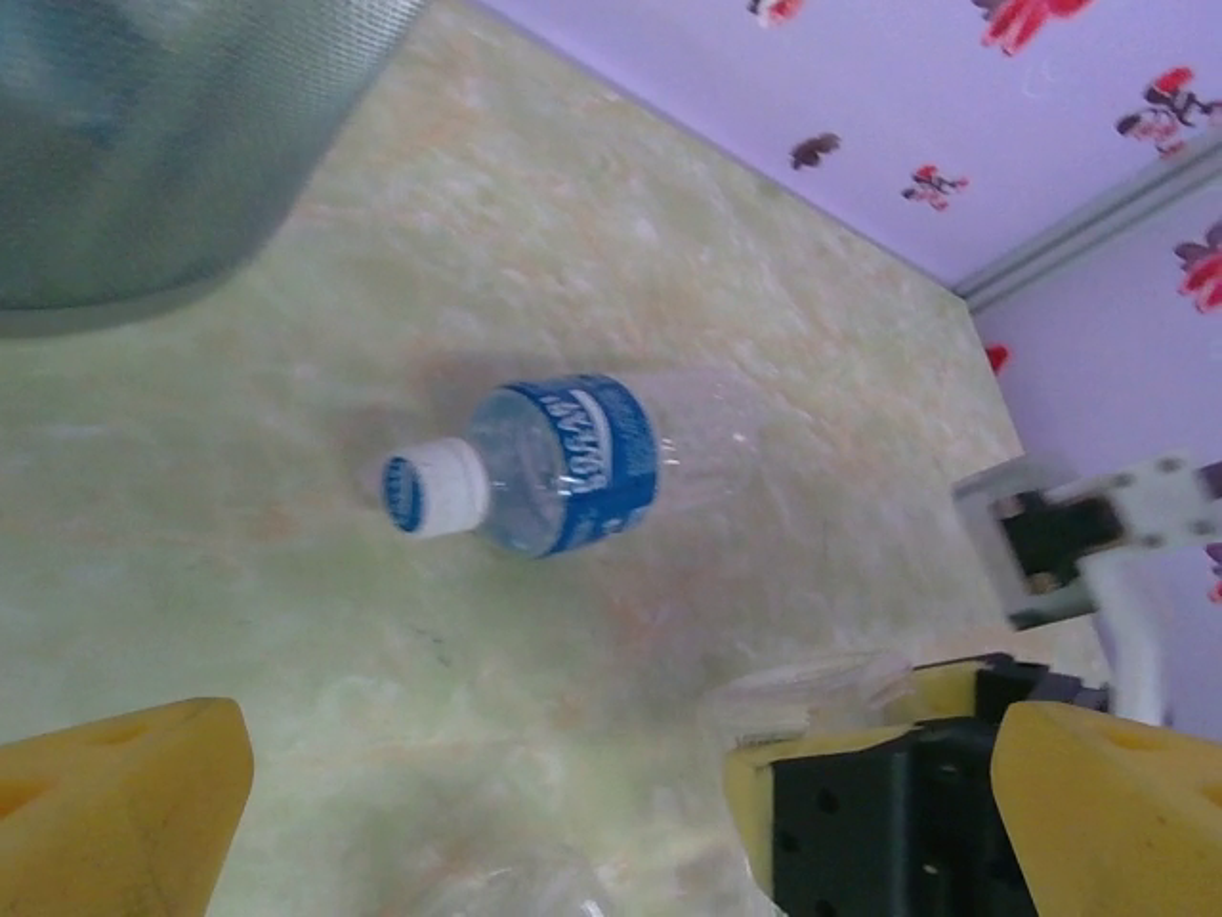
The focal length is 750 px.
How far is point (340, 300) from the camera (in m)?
0.289
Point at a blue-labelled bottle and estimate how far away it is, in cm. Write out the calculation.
Pixel: (562, 463)
Edges: (562, 376), (584, 545)
Apparent size = √((584 - 562)² + (545 - 376)²) = 170 px
Physical size ≈ 6.0 cm
Distance = focal length × physical size / apparent size = 750 × 6.0 / 170 = 26.5 cm
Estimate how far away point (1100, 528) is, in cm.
16.6
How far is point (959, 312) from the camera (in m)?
0.753
